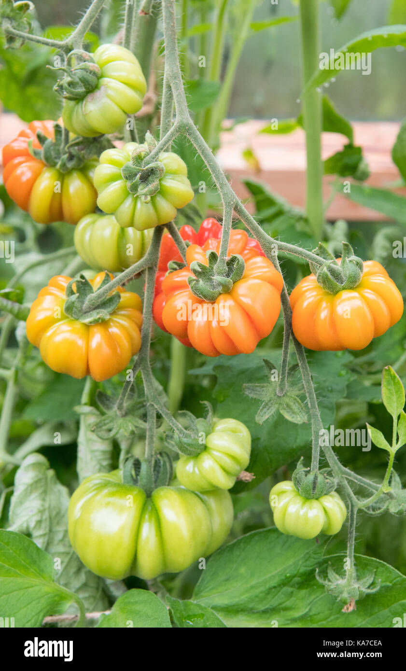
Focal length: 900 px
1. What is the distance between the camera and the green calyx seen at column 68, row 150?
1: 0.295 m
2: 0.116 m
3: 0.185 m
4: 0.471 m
4
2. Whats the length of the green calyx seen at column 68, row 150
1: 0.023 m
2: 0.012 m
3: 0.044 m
3
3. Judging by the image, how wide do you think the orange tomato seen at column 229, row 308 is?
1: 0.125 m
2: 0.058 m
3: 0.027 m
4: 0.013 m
2
